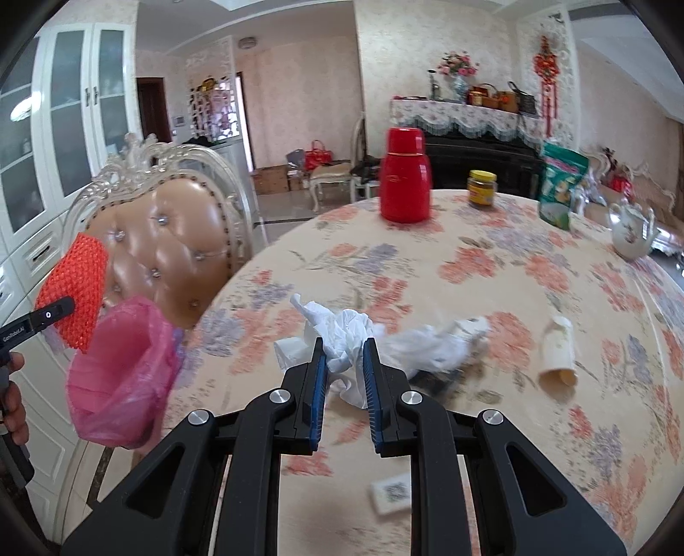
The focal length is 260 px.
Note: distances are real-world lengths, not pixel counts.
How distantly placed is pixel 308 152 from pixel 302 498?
4067 mm

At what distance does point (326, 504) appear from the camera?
0.568ft

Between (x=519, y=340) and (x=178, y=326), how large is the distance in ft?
2.434

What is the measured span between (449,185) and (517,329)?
220.3cm

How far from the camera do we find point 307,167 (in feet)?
11.853

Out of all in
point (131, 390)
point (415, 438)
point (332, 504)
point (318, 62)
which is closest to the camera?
point (415, 438)

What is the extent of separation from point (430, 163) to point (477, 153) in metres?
0.471

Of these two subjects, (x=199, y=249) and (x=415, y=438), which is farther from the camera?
(x=199, y=249)

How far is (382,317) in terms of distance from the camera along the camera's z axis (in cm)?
37.4

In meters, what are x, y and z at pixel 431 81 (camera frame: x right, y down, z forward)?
(0.864, -1.977, 1.919)

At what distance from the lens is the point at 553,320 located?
27.0cm

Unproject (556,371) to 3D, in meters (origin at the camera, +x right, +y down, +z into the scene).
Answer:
(0.280, 0.117, 0.249)

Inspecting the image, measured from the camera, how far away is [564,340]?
0.238 meters

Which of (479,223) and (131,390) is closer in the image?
(131,390)

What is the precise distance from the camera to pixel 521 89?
1688 mm

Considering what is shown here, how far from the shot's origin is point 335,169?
2.777m

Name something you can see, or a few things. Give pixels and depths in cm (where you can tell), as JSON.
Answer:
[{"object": "floral table", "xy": [492, 265], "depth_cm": 45.7}, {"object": "small white card", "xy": [391, 492], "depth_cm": 16.7}, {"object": "red thermos", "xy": [404, 175], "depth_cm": 57.9}, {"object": "crumpled white tissue", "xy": [346, 334], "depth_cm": 14.0}, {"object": "net", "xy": [77, 291]}, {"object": "white teapot", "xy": [633, 231]}]

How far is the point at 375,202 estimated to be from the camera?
0.774 metres
